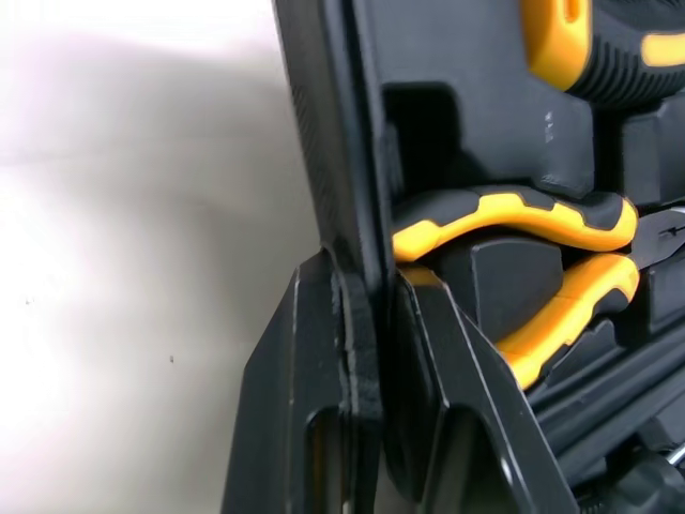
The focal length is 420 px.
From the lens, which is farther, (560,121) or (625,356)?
(625,356)

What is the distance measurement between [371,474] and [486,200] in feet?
0.191

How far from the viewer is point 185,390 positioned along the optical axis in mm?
133

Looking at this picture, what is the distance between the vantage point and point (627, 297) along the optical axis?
12.3 centimetres

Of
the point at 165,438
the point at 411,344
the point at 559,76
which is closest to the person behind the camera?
the point at 411,344

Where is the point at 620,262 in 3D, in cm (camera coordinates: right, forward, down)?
(8.0, 12.0, 0.3)

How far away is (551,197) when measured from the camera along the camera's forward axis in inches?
4.02

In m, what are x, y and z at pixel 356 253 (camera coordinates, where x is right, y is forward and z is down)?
(0.003, 0.074, 0.000)

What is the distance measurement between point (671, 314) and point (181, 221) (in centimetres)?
17.3

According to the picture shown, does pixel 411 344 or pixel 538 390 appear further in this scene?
pixel 538 390

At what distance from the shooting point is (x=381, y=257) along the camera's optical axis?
0.074 meters

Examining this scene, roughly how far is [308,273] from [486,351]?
33 millimetres

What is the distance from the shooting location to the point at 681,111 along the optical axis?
127 mm

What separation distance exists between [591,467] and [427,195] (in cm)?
10.3

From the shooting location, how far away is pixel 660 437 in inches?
5.41

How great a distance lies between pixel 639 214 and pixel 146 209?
165mm

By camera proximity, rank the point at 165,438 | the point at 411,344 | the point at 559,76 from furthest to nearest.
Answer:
1. the point at 165,438
2. the point at 559,76
3. the point at 411,344

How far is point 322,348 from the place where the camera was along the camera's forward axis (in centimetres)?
6.1

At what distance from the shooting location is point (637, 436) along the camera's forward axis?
5.34 inches

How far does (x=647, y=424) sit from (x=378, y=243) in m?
0.129

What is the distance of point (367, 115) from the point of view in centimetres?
6.9

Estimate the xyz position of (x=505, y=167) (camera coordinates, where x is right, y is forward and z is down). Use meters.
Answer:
(0.036, 0.093, -0.019)

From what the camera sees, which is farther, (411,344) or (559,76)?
(559,76)
